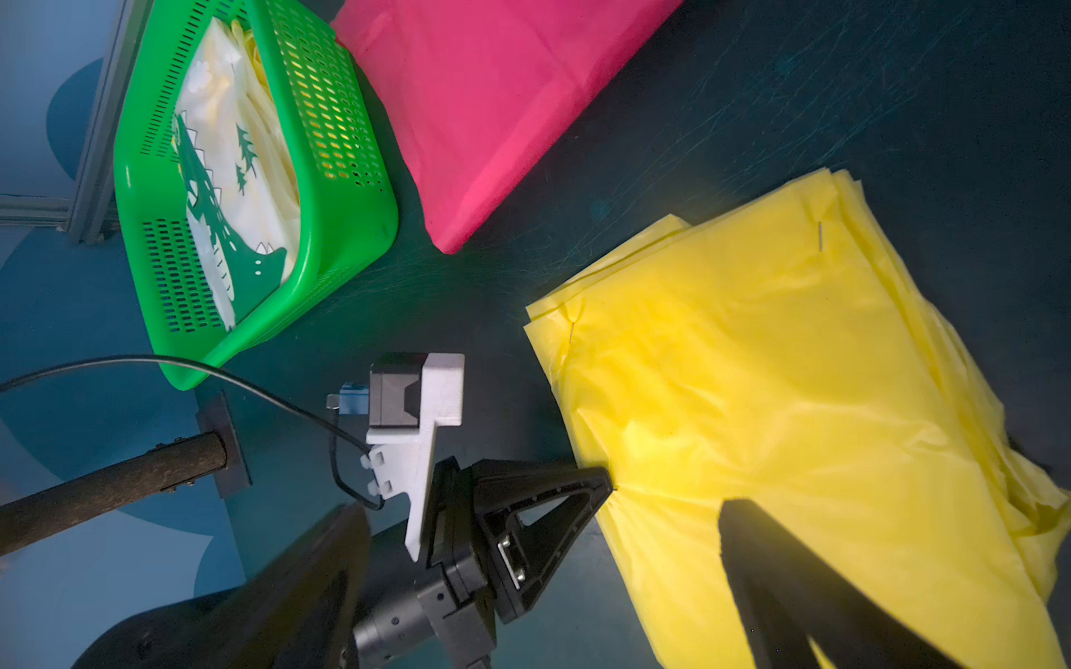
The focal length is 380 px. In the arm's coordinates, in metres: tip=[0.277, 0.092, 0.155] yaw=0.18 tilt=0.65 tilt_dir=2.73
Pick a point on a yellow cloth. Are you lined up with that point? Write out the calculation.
Yellow cloth: pixel (753, 360)
Going straight down, the gripper lands at: (669, 390)
Offset right in the image ≈ 0.040 m
Offset up in the image ≈ 0.021 m
Image right, in the arm's axes = (cos(yaw), sin(yaw)) = (cos(0.18), sin(0.18)) = (0.984, 0.179)
Image up, in the arm's axes = (-sin(yaw), cos(yaw)) = (-0.179, 0.984)
Move = offset right × image right + offset up × image up = 0.040 × (0.984, 0.179) + 0.021 × (-0.179, 0.984) = (0.036, 0.028) m
Target = tip + move = (0.277, 0.092) + (0.036, 0.028) = (0.313, 0.120) m
Length of the move = √(0.036² + 0.028²) = 0.046 m
Lined up (within 0.02 m)? 0.046 ≥ 0.02, so no
